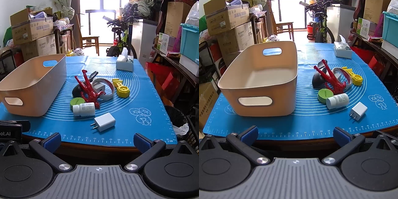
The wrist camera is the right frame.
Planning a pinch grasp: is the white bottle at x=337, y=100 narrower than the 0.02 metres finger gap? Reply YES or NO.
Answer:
NO
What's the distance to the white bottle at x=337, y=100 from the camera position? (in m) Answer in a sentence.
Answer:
The white bottle at x=337, y=100 lies at roughly 0.294 metres from the camera.
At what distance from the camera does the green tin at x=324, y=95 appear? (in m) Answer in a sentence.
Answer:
The camera is separated from the green tin at x=324, y=95 by 0.331 metres.
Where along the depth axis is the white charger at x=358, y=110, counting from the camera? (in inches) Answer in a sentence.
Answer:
The distance between the lens and the white charger at x=358, y=110 is 11.0 inches.
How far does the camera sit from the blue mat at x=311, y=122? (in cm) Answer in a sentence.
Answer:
The range from the camera to the blue mat at x=311, y=122 is 28.8 centimetres.
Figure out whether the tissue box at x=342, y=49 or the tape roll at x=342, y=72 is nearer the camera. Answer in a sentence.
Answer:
Of the tissue box at x=342, y=49 and the tape roll at x=342, y=72, the one nearer the lens is the tape roll.
